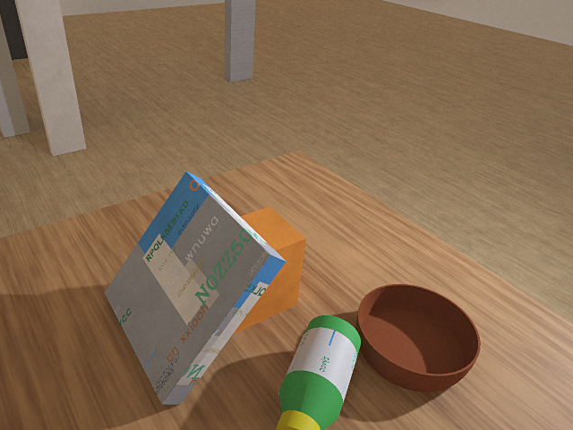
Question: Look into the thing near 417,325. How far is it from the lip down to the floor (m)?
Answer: 0.026 meters

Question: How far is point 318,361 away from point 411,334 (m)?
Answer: 0.130 meters

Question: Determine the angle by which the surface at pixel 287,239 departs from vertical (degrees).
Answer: 89°

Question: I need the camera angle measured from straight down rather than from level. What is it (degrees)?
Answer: 55°

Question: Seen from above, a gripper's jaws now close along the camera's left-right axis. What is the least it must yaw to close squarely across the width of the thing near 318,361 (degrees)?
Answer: 17°

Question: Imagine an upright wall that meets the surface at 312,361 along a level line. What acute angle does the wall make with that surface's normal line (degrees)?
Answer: 16°

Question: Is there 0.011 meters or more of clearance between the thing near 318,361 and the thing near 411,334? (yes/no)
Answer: No

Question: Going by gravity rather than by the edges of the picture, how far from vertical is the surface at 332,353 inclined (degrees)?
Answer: 75°

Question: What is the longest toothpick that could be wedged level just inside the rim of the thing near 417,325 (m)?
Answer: 0.101 meters

